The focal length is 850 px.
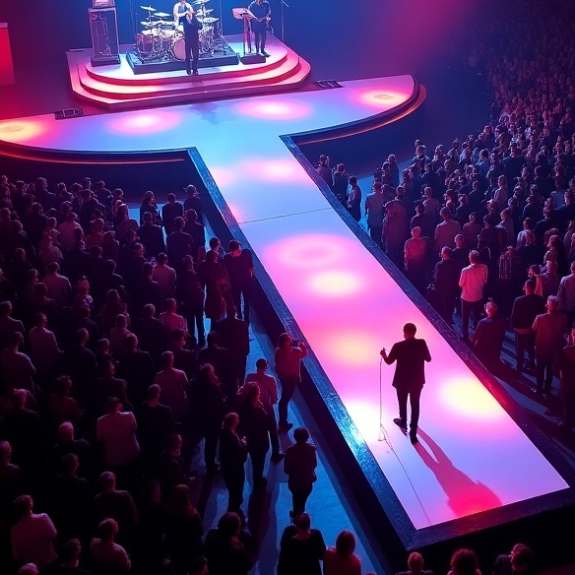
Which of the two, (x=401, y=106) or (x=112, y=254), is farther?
(x=401, y=106)

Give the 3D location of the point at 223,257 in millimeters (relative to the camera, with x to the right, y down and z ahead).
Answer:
(-702, -333, 9341)

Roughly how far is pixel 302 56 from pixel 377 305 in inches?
478

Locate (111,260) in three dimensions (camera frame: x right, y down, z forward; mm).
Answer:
(-1828, -289, 8968)

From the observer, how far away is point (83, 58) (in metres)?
19.6

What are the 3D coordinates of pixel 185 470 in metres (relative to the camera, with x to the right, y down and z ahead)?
(-0.83, 1.48, 7.14)

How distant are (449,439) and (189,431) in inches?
90.9

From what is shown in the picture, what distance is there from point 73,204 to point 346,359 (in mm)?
4220

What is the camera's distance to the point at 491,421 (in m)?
7.86

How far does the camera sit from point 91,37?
21.2m

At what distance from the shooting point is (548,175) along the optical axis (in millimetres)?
10978

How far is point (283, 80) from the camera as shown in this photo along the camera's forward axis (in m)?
17.7

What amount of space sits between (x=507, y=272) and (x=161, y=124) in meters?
8.66

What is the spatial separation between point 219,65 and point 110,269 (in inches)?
402

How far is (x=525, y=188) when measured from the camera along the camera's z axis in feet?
33.7

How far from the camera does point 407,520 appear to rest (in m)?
6.69

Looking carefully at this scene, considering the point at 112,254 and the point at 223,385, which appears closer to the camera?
the point at 223,385

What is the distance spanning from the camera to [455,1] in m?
22.7

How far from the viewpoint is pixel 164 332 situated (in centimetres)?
797

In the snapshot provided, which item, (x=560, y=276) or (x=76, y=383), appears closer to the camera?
(x=76, y=383)

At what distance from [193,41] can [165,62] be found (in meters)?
0.81

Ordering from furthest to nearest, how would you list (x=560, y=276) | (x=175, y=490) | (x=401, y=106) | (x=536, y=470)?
(x=401, y=106) → (x=560, y=276) → (x=536, y=470) → (x=175, y=490)

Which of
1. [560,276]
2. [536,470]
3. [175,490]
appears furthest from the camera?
[560,276]
